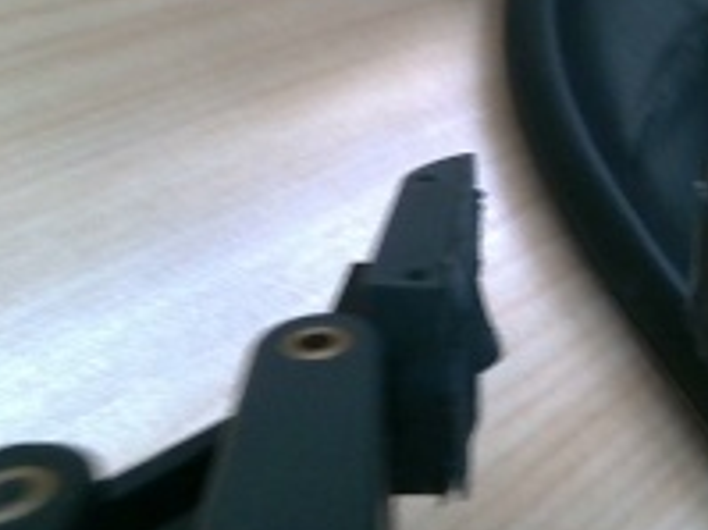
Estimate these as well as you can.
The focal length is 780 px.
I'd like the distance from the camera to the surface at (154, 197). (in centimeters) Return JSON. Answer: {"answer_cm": 17.0}
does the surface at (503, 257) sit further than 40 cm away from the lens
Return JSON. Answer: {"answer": false}
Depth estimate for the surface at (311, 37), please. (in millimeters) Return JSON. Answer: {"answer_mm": 186}
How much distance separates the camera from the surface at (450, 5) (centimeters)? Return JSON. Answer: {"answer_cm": 19.4}
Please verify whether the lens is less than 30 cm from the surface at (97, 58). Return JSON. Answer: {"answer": true}
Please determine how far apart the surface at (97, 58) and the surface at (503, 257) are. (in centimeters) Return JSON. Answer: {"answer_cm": 9.8}
